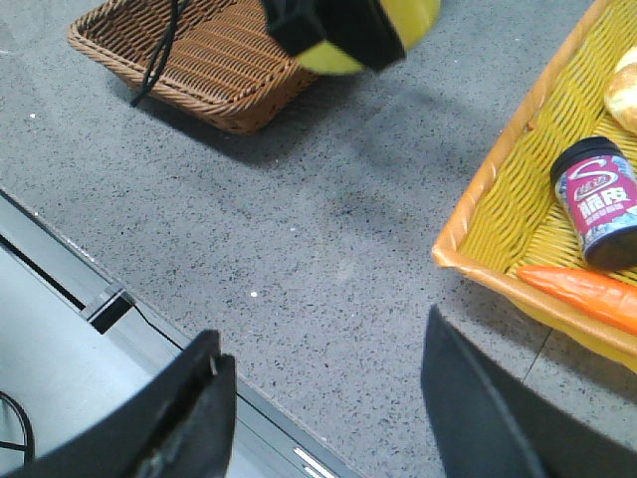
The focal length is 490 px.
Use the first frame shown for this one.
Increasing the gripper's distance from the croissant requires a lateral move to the left.
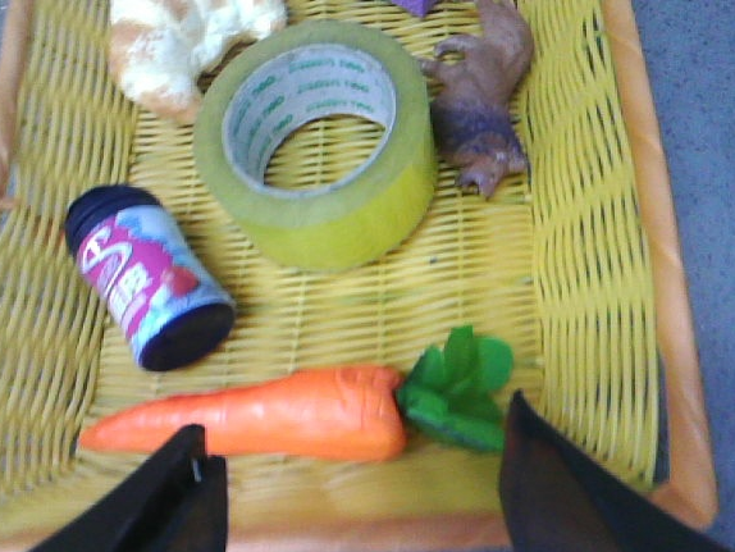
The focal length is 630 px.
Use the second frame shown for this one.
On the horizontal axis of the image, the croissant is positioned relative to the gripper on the left.
